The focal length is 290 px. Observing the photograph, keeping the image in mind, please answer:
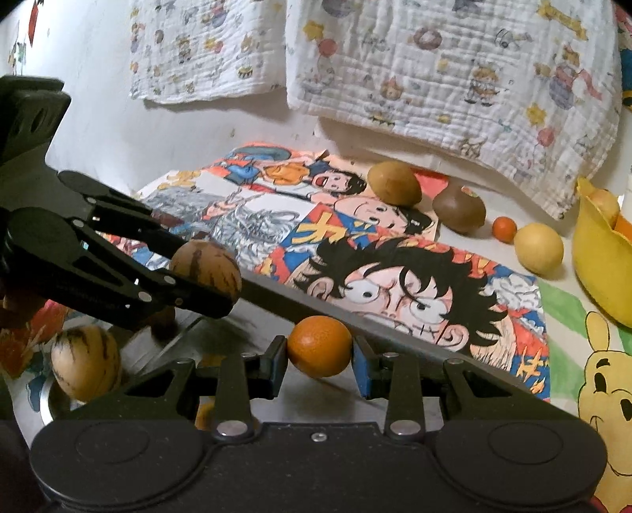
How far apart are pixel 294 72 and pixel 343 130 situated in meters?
0.118

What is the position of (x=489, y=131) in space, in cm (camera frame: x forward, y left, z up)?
(30.2, -21.8, 18.1)

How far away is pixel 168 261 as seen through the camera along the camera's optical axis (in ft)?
0.851

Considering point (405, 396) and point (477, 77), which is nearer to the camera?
point (405, 396)

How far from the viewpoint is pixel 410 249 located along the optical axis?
289 millimetres

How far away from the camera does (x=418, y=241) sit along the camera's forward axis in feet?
0.989

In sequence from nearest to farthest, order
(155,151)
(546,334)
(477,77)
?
(546,334) → (477,77) → (155,151)

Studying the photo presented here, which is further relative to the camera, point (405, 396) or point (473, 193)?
point (473, 193)

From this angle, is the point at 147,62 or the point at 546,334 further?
the point at 147,62

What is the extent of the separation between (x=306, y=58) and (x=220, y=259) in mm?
306

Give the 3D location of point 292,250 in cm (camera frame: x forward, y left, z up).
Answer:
(28.4, 2.7, 2.1)

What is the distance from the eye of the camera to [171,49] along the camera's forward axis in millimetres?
438

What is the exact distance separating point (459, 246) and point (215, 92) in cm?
50.0

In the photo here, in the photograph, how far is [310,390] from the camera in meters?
0.174

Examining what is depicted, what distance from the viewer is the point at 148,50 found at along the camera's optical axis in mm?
458

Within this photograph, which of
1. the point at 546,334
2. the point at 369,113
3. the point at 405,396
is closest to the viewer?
the point at 405,396

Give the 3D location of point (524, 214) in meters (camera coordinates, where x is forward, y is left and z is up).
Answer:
(0.355, -0.302, 0.085)

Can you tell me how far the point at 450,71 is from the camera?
0.926ft

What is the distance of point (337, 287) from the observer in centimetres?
24.9

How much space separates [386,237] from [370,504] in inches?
11.37

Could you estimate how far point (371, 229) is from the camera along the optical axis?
1.044 feet

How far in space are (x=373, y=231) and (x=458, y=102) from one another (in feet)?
0.694

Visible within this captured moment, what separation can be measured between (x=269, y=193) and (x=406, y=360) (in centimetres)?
32.5
